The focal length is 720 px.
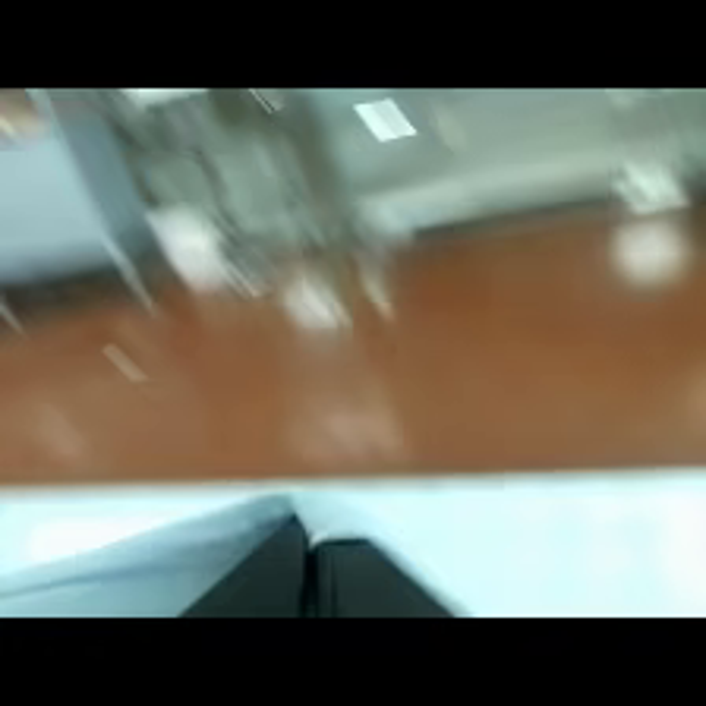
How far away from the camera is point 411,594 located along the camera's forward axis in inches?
5.58

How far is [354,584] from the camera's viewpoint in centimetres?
15.3
